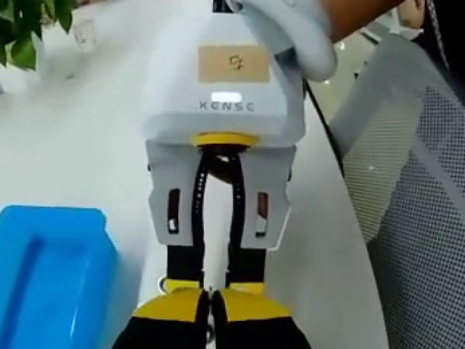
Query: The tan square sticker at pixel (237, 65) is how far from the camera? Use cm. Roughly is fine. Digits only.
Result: 10
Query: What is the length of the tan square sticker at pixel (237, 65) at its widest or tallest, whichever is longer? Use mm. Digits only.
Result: 25
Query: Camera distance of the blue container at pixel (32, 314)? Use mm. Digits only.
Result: 193
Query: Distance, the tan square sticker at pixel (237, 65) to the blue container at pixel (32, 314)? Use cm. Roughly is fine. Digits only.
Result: 26
